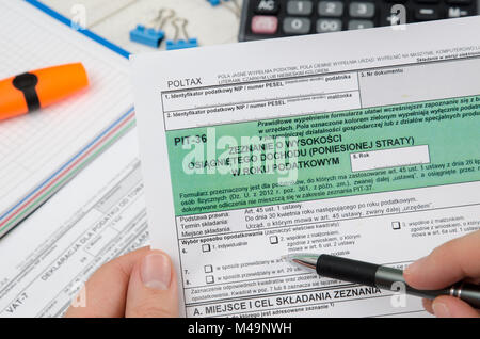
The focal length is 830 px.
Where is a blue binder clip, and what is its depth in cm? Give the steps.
Pixel: (152, 31)
Opposite edges: (136, 42), (174, 13)
Apparent span = √((174 - 136)² + (42 - 13)²) = 48 px
Real span ≈ 2.5 cm
Distance from the camera = focal length · real span / apparent span = 830 · 2.5 / 48 = 43.2 cm
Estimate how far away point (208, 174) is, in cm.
34.0
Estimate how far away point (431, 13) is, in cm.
41.2
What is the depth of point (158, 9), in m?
0.446
